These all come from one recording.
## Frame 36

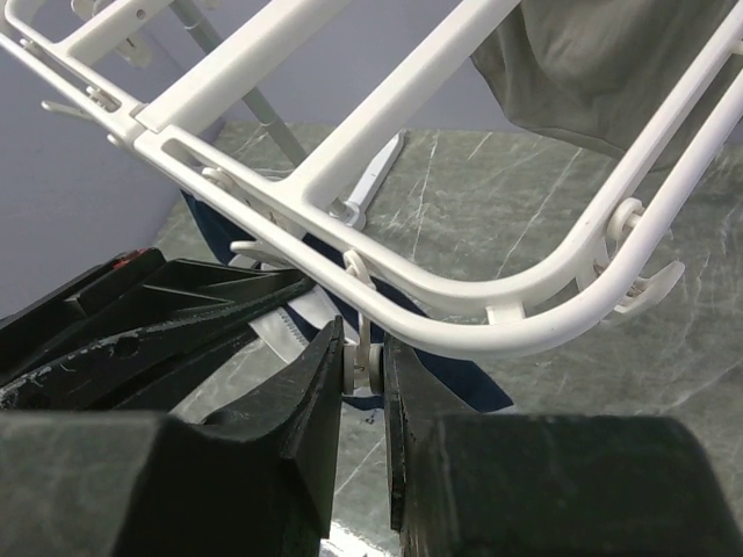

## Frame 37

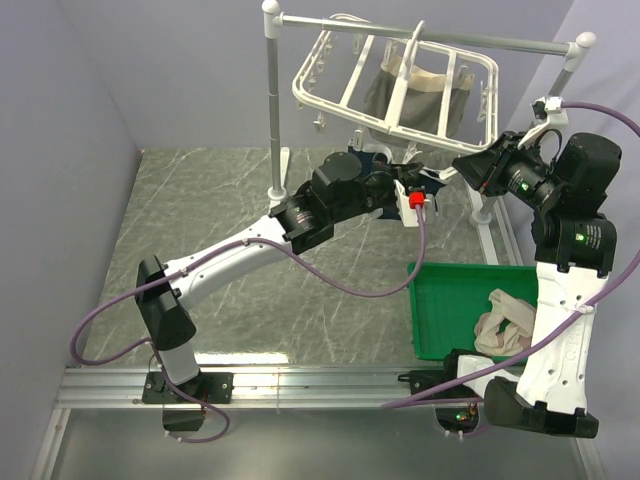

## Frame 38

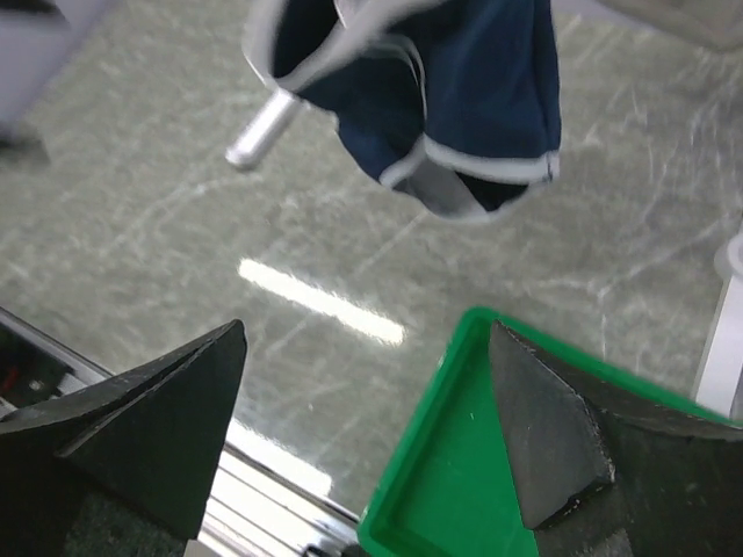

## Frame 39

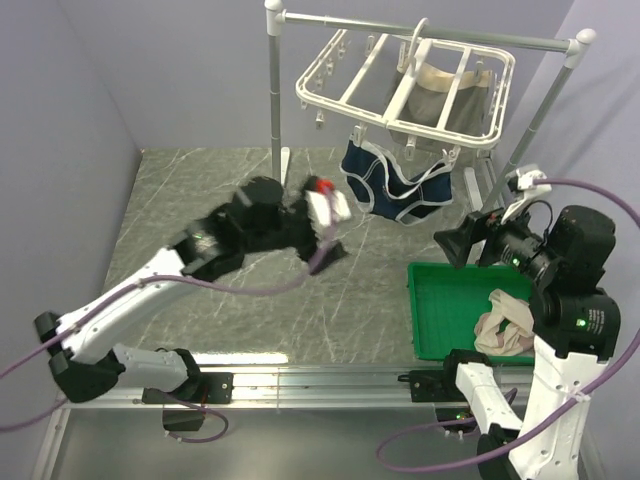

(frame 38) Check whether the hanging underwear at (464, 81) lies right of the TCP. yes
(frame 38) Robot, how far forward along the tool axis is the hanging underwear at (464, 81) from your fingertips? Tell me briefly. About 110 mm along the axis.
